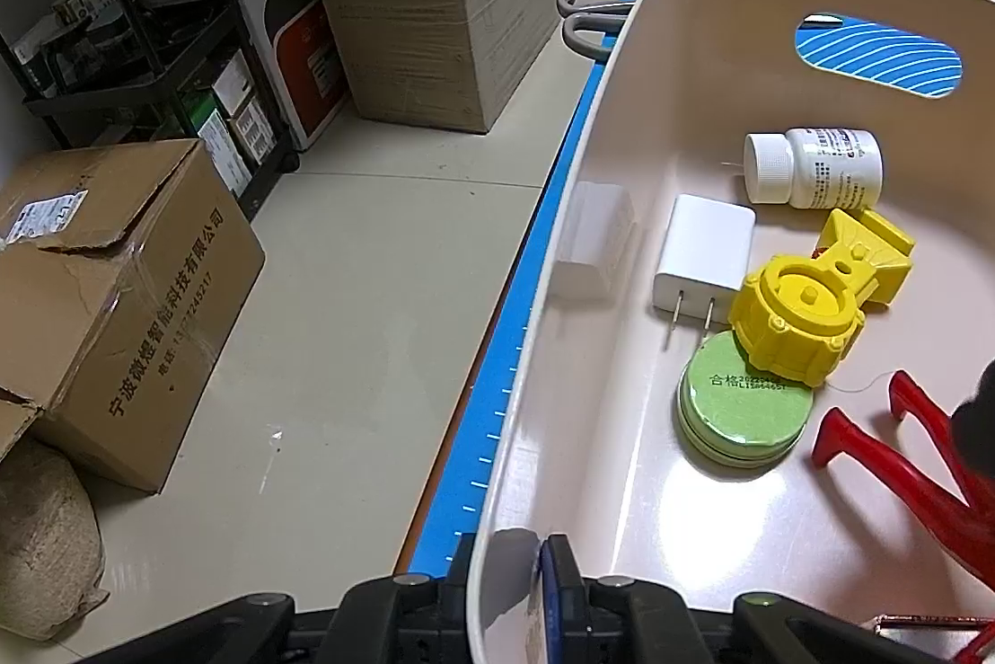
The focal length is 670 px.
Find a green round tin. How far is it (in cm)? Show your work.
Pixel: (741, 402)
Endpoints: (702, 457), (763, 372)
Apparent size = √((763 − 702)² + (457 − 372)²) = 105 px
Real size ≈ 3.7 cm
Depth = focal length × real size ÷ apparent size = 670 × 3.7 ÷ 105 = 23.6 cm
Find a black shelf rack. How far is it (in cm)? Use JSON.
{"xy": [138, 28], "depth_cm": 64.7}
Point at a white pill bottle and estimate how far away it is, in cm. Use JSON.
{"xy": [816, 164], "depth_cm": 26.0}
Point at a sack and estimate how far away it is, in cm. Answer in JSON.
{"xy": [12, 536], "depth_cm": 57.8}
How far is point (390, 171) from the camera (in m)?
0.991
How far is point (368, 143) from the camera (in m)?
1.027
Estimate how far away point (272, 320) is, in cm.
86.9
